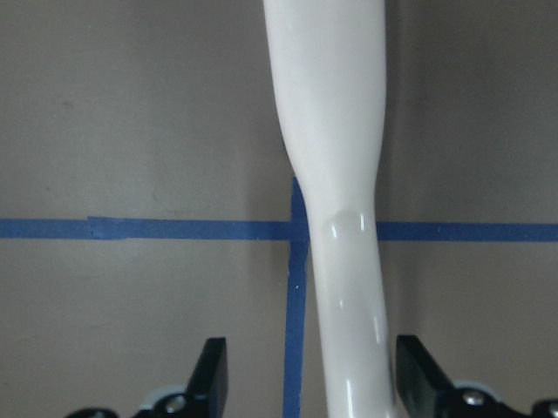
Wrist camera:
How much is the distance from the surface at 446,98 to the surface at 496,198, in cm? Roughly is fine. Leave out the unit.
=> 6
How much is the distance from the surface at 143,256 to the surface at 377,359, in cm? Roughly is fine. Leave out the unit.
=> 12
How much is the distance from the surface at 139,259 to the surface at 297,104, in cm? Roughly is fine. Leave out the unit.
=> 12
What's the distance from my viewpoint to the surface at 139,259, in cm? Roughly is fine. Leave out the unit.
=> 20
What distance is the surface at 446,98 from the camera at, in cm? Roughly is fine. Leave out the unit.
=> 19
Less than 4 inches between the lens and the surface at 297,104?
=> No.
